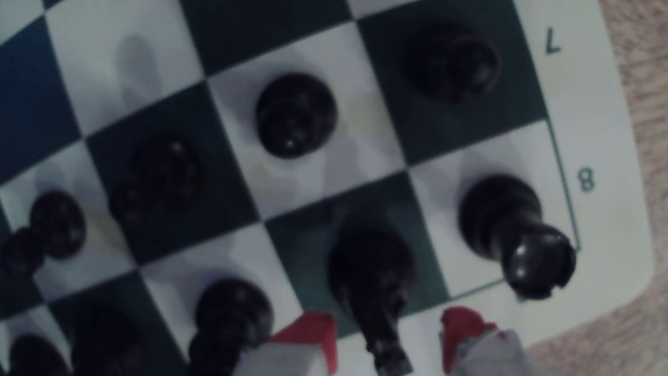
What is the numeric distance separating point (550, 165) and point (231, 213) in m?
0.08

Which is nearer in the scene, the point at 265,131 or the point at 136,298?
the point at 265,131

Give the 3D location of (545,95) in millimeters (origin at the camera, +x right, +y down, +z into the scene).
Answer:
(51, -23, 133)

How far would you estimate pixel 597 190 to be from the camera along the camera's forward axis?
0.14 meters

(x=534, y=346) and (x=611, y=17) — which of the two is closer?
(x=611, y=17)

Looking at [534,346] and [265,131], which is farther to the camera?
[534,346]

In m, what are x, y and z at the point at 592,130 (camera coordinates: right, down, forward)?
(0.065, -0.015, 0.134)

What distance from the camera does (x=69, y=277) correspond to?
0.14 meters

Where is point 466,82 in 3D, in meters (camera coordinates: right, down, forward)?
(0.025, -0.020, 0.105)

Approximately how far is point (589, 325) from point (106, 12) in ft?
0.52

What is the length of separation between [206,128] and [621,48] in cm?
10.8

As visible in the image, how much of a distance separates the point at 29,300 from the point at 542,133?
15.4 centimetres

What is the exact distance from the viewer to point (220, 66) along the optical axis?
13.2 cm

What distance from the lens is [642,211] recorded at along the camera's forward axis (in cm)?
13.9

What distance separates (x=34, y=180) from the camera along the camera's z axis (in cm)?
13.8

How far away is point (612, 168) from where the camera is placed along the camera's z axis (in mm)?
136

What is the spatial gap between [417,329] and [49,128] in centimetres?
11.4

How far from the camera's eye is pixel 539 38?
129 millimetres

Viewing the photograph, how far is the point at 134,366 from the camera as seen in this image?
146 millimetres

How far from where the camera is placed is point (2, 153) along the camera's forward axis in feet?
0.45
